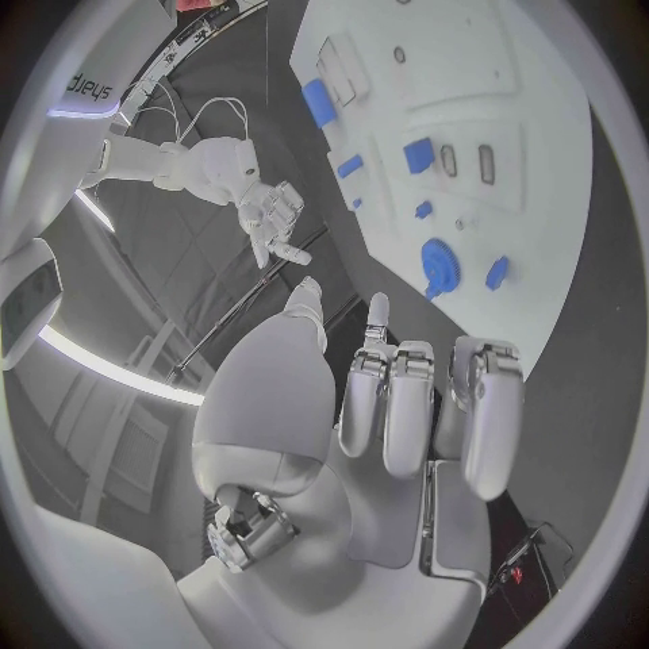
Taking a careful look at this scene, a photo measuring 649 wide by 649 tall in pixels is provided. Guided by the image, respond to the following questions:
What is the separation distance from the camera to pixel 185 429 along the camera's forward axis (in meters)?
1.768

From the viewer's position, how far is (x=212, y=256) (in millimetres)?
1037

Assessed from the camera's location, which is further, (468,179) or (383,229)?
(383,229)

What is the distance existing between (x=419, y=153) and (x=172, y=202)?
1.345 metres

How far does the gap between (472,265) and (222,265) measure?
1274 mm

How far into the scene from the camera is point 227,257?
107.3 centimetres

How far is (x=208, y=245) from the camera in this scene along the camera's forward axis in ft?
3.300

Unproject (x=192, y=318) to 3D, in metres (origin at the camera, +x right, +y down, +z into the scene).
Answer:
(-0.945, -0.043, 1.109)

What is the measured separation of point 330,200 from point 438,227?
17.92 inches

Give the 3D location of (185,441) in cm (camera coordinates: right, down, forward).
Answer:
(-167.5, 110.9, 166.3)

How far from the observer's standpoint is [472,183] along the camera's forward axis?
0.100 metres

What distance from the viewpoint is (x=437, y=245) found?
187mm

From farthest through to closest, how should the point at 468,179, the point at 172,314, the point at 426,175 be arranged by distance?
the point at 172,314 > the point at 426,175 > the point at 468,179

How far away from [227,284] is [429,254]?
1224 millimetres

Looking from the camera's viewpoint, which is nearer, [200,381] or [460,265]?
[460,265]

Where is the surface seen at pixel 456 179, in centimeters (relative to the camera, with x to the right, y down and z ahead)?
(11.0, -9.9, 11.3)

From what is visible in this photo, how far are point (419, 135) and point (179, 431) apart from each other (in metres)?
2.873

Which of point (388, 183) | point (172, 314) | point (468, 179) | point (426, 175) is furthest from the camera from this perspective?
point (172, 314)

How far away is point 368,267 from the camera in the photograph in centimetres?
56.5

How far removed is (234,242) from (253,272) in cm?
20.3

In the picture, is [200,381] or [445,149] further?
[200,381]

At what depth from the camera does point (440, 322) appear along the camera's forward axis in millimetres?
292

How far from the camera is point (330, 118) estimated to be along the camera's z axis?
0.687ft
